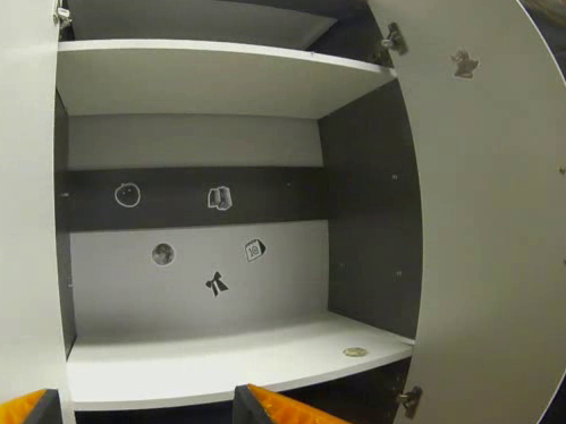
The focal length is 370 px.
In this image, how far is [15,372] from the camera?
0.15 m

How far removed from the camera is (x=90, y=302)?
21.44 inches

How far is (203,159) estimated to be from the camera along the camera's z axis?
65.7 cm

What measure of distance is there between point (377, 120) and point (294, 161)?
22.4 cm

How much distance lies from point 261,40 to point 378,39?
0.859ft

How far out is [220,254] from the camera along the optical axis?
658mm

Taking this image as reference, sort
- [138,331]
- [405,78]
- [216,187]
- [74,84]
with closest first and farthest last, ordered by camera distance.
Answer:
[74,84] → [405,78] → [138,331] → [216,187]

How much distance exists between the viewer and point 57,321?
27.7 centimetres

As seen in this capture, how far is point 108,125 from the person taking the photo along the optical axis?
1.912 feet

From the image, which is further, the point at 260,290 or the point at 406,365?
the point at 260,290

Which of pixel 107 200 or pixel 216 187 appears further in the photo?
pixel 216 187

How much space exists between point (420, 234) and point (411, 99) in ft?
0.69

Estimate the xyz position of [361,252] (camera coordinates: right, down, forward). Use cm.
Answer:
(14.5, 7.8, 64.5)

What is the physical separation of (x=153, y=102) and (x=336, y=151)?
1.165 ft

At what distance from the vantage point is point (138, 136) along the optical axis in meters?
0.61

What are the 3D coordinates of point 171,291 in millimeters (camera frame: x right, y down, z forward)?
(-194, 164, 612)

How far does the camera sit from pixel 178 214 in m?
0.63

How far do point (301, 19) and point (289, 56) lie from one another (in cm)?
23.6

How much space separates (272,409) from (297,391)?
62.4 cm

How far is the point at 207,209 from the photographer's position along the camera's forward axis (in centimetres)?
65.3

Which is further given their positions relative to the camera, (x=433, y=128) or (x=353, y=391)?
(x=353, y=391)

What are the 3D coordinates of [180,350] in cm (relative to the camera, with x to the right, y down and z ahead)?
(-14.2, 24.1, 49.8)

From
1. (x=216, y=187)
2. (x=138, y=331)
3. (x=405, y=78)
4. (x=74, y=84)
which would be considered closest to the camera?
(x=74, y=84)
